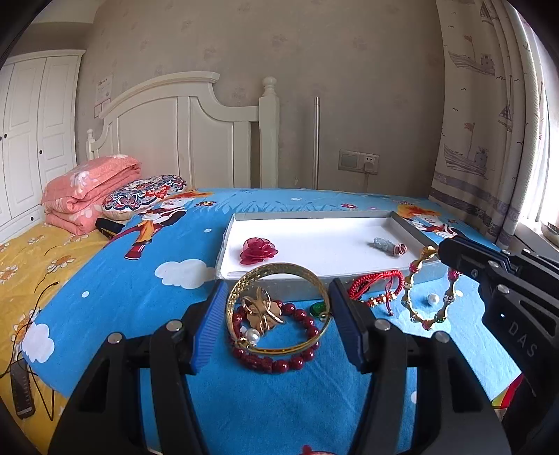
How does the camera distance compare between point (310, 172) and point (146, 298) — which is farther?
point (310, 172)

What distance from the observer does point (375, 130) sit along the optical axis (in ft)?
2.557

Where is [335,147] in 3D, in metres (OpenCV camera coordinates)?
(0.242, -0.355, 0.852)

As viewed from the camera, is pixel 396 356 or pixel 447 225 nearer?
pixel 396 356

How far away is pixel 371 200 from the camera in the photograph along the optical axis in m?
0.537

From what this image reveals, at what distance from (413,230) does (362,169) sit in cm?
62.8

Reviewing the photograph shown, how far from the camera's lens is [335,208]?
47.0 cm

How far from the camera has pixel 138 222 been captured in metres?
0.380

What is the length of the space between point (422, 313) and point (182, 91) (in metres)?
1.201

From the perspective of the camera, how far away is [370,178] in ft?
2.843

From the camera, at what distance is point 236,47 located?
0.740m

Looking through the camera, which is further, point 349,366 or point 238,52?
point 238,52

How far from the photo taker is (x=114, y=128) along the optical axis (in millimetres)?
1009

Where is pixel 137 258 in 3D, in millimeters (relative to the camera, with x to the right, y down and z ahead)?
(-214, 42, 275)

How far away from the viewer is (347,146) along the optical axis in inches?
33.04

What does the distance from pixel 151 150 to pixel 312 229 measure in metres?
1.114

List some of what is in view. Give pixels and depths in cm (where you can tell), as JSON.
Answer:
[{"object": "green pendant", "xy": [319, 308], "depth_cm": 19.5}, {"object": "loose pearl", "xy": [433, 298], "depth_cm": 18.9}, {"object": "grey tray", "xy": [412, 229], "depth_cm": 30.9}, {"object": "red bead bracelet", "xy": [280, 364]}, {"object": "gold bangle", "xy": [278, 308]}, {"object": "small grey charm", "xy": [388, 245], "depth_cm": 29.0}]

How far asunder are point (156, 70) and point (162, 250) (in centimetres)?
124.8
